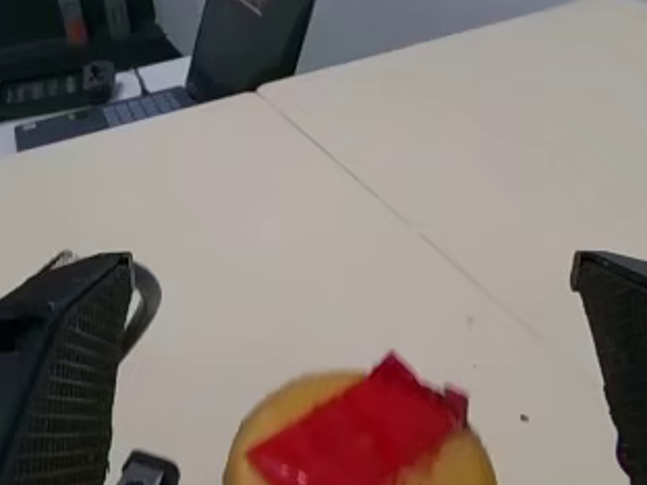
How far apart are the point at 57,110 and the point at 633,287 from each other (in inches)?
40.77

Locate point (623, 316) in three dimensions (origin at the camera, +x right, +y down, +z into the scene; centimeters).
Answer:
(3.4, 0.8, 9.5)

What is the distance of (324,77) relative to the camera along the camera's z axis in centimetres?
70.0

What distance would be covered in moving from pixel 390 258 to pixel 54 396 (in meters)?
0.394

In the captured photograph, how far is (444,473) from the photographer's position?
0.097 metres

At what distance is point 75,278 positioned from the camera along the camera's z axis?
89mm

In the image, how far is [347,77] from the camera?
2.282 feet

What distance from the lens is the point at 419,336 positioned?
402 millimetres

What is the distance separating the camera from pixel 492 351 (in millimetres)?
390

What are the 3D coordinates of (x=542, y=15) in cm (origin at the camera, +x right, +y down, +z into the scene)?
(20.8, -21.6, 77.8)

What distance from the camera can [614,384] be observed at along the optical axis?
96mm

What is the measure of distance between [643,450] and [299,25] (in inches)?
33.10

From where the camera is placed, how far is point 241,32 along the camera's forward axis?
97.3cm

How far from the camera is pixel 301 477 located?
94 mm

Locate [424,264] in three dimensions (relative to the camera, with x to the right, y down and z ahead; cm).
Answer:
(5.5, 1.2, 45.4)
